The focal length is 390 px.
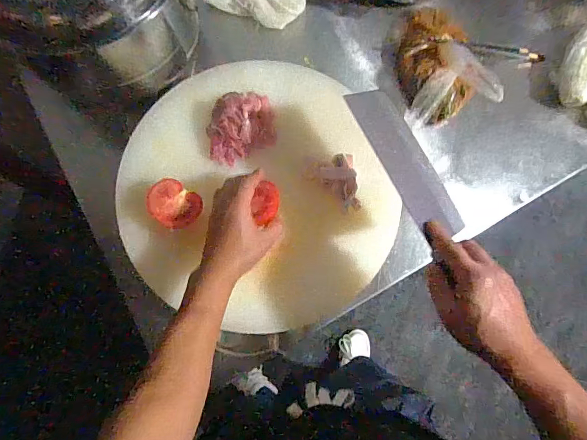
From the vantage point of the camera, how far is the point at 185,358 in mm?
389

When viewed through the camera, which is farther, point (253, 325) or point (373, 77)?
point (373, 77)

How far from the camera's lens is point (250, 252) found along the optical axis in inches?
18.63

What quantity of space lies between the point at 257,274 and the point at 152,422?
25.6cm

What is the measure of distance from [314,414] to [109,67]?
53.9 cm

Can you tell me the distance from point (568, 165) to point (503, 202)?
13.2cm

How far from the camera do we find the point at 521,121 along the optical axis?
678 mm

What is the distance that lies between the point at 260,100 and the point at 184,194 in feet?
0.583

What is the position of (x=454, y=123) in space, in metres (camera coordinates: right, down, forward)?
(0.272, -0.163, 0.666)

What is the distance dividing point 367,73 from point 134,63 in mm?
400

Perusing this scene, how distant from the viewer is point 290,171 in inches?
23.25

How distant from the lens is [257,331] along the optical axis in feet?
1.818

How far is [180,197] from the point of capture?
1.755ft

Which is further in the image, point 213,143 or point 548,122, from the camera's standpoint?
point 548,122

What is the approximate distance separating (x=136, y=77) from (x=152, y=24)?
79 mm

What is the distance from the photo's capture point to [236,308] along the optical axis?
0.554 m

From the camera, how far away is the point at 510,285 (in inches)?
15.27

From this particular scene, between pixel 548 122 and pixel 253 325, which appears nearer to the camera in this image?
pixel 253 325

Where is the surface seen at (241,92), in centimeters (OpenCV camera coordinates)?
(-7.9, -19.4, 59.6)

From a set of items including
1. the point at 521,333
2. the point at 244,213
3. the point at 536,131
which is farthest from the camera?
the point at 536,131

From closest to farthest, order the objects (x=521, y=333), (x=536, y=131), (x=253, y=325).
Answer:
(x=521, y=333) < (x=253, y=325) < (x=536, y=131)

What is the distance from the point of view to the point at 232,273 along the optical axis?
45.6cm

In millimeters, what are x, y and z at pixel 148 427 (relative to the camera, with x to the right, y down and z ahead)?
(-125, 178, 338)
